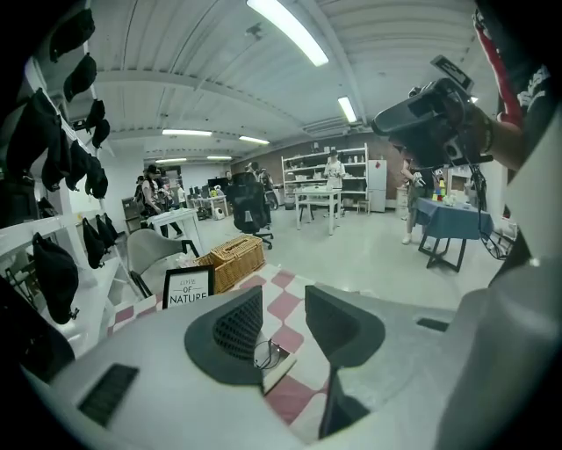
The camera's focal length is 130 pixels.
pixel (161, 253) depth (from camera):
81 cm
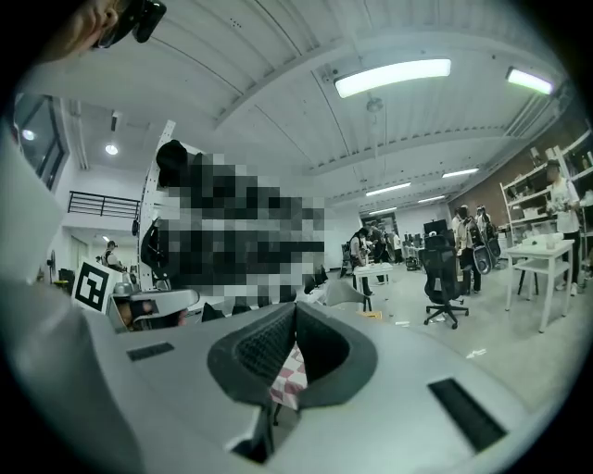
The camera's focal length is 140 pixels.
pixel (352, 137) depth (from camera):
190 cm
